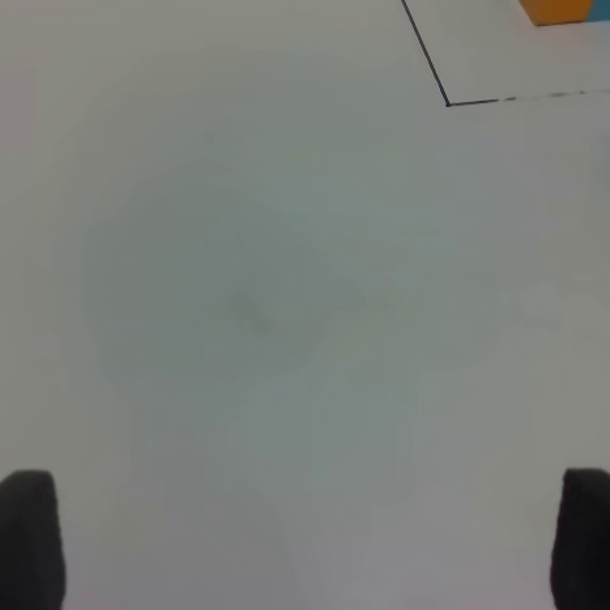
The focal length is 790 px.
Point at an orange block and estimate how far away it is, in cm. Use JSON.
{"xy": [570, 11], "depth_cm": 58.0}
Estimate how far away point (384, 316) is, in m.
0.43
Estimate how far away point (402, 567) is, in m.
0.35
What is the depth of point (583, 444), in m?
0.39
